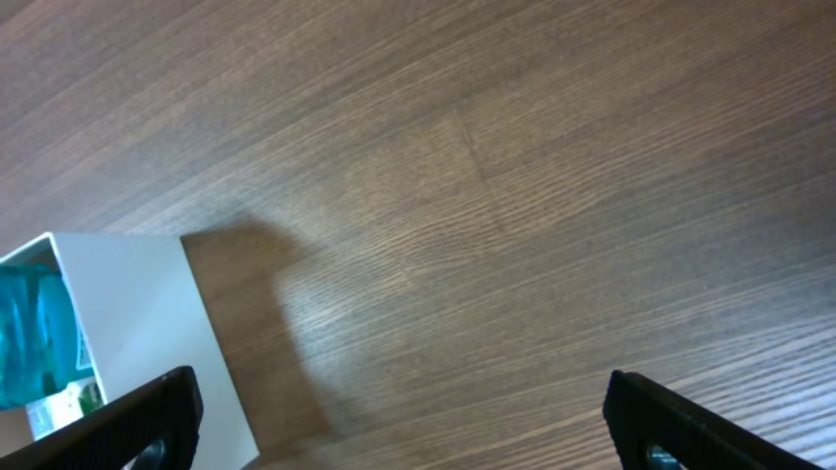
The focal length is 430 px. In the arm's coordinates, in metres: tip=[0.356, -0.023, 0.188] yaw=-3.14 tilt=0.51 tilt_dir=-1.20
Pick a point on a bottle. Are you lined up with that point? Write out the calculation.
Bottle: pixel (45, 359)
Going straight down, the gripper lands at: (474, 298)
Gap right in the picture ≈ -0.226 m
Gap up in the picture ≈ -0.029 m
Picture right, in the arm's axes = (cos(yaw), sin(yaw)) = (cos(-3.14), sin(-3.14)) = (-1.000, -0.002)
Picture up, in the arm's axes = (-sin(yaw), cos(yaw)) = (0.002, -1.000)
Move = gap right × picture right + gap up × picture up = -0.226 × (-1.000, -0.002) + (-0.029) × (0.002, -1.000) = (0.226, 0.029) m
Goal = tip + move = (0.356, -0.023) + (0.226, 0.029) = (0.582, 0.006) m
Length of the move = √(0.226² + 0.029²) = 0.228 m
Lined up (within 0.02 m)? 0.228 ≥ 0.02, so no
